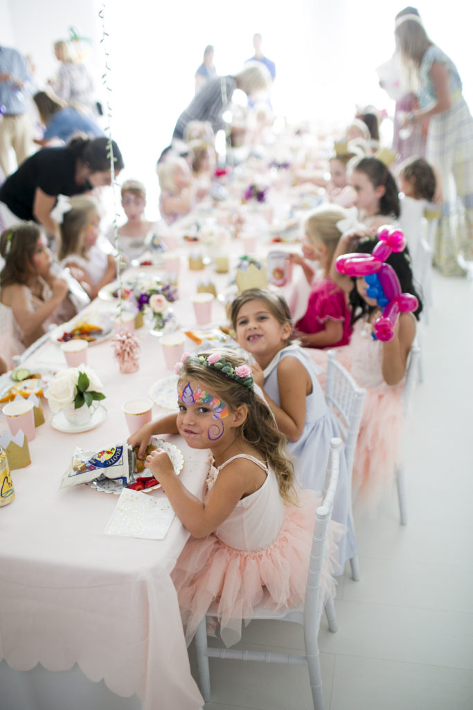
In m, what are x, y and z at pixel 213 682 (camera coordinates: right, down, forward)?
(-0.07, 0.98, 1.63)

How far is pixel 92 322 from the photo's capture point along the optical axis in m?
2.23

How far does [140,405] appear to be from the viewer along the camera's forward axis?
1.55 meters

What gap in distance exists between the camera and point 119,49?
6.84m

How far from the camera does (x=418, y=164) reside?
3.33m

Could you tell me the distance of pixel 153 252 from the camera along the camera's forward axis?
2943mm

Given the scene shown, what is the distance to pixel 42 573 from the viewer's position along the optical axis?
1.16m

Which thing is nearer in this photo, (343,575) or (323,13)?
(343,575)

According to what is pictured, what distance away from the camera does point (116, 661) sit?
47.7 inches

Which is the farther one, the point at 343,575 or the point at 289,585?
the point at 343,575

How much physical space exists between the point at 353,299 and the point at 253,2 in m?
6.68

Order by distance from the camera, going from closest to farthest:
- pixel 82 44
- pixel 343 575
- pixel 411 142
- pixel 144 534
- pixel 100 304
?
pixel 144 534, pixel 343 575, pixel 100 304, pixel 411 142, pixel 82 44

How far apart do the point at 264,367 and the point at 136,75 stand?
703 centimetres

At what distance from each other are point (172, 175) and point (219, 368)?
8.57 feet

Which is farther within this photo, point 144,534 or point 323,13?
point 323,13

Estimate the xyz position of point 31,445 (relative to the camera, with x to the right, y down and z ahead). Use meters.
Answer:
(-0.58, 0.26, 1.54)

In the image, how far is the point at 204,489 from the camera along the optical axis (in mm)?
1453

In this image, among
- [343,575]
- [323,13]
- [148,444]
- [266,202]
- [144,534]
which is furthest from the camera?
[323,13]

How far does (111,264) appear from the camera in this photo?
123 inches

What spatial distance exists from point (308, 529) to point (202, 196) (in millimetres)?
3251

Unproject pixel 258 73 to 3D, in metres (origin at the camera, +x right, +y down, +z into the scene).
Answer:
(0.20, -2.55, 4.94)

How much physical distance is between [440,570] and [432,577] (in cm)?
5

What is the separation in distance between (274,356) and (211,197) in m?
2.68
